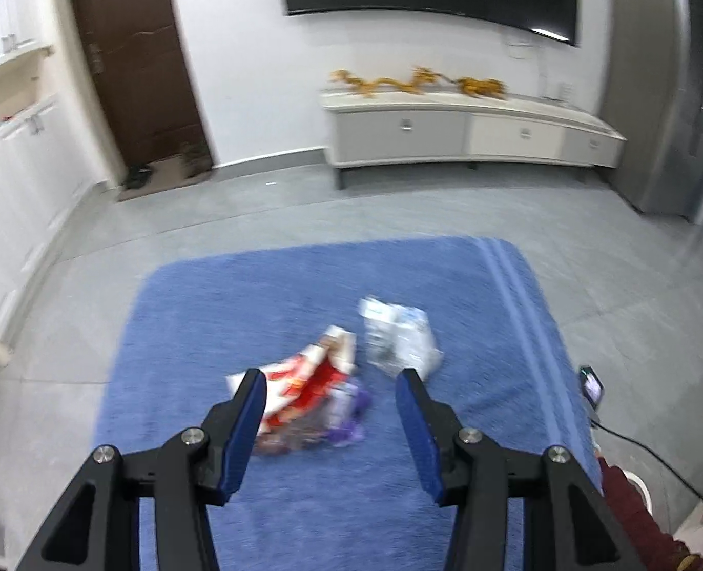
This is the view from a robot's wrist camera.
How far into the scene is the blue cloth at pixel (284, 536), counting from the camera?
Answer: 21.2 cm
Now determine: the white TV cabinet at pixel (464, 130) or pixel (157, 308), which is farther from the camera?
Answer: the white TV cabinet at pixel (464, 130)
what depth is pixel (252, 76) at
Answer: 118.5 cm
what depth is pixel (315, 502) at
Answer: 23.5 cm
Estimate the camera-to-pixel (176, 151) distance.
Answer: 189.7 cm
